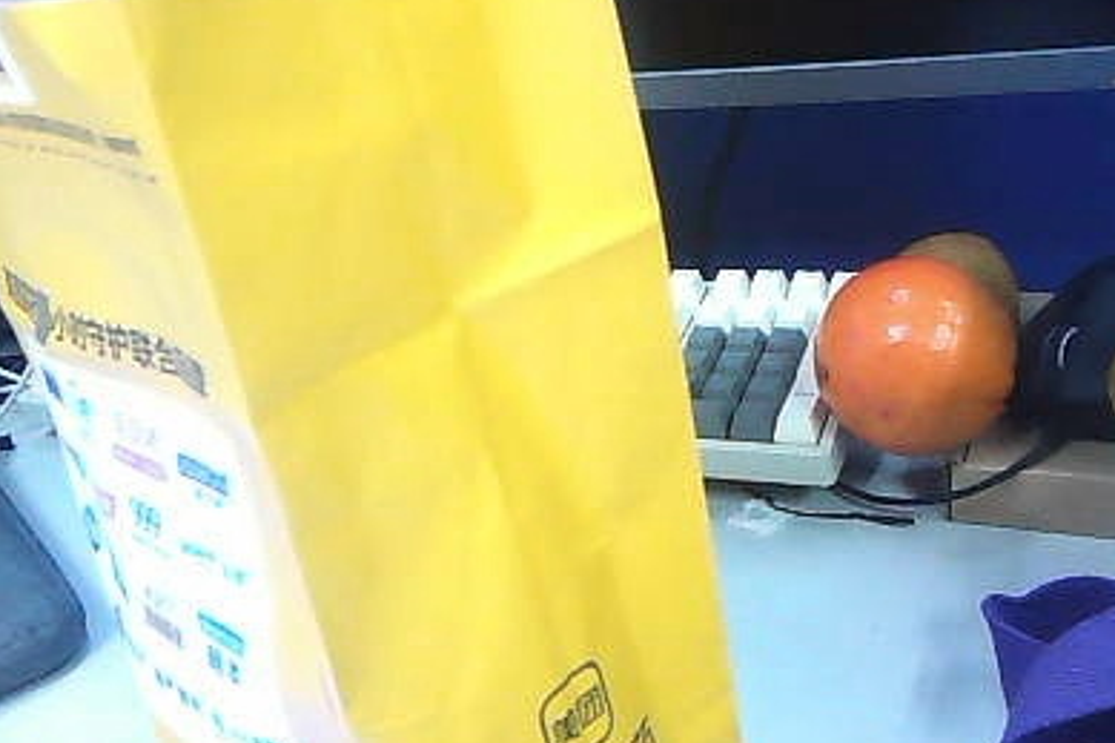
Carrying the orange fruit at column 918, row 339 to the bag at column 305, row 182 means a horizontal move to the left in the frame.
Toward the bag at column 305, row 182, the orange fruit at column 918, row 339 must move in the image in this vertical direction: up.
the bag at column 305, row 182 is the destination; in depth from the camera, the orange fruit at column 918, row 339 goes closer
